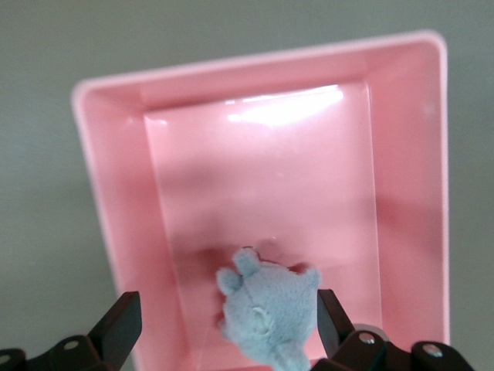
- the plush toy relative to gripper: 3.1 cm to the right / 5.7 cm down / 8.9 cm forward
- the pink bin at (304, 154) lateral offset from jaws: 6.7 cm to the right
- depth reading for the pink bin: 29.6 cm
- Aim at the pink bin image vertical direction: Up
